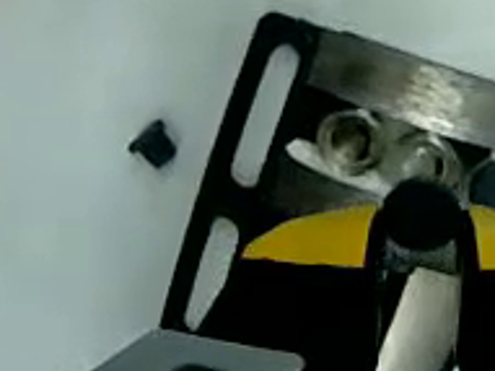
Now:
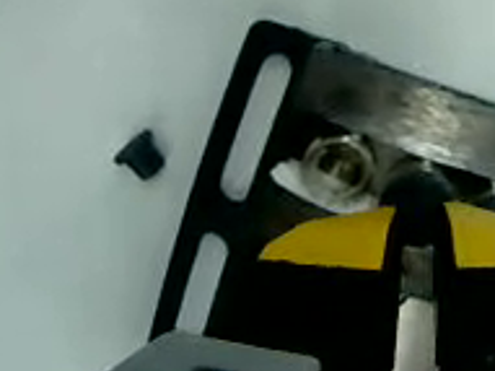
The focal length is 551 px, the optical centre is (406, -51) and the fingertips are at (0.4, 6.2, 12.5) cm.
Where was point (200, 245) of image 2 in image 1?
[211, 230]
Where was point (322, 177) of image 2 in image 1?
[333, 153]
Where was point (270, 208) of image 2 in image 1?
[288, 183]
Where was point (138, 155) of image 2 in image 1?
[151, 143]
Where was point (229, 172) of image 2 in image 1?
[239, 158]
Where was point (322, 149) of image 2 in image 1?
[334, 124]
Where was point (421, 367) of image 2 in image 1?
[427, 339]
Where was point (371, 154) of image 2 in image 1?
[381, 127]
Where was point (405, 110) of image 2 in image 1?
[411, 87]
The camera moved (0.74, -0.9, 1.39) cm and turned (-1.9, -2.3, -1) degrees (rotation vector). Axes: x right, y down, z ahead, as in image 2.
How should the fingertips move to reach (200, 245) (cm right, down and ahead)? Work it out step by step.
In image 1: (211, 230)
Lens distortion: too large to triangulate
Depth by eye ≈ 17.4 cm
Right of the camera ≈ -7.7 cm
Down from the camera ≈ 11.0 cm
From the fingertips = (right, down, depth) - fingertips = (-7.7, 11.0, 17.4) - (0.4, 6.2, 12.5) = (-8.1, 4.8, 4.9) cm
If I closed now, would that point be between the fingertips? no
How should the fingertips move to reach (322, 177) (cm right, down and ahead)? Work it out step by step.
In image 1: (333, 153)
Lens distortion: too large to triangulate
Depth by eye ≈ 14.1 cm
Right of the camera ≈ -2.3 cm
Down from the camera ≈ 6.3 cm
From the fingertips = (right, down, depth) - fingertips = (-2.3, 6.3, 14.1) - (0.4, 6.2, 12.5) = (-2.7, 0.1, 1.6) cm
If I closed now, would that point be between the fingertips? no
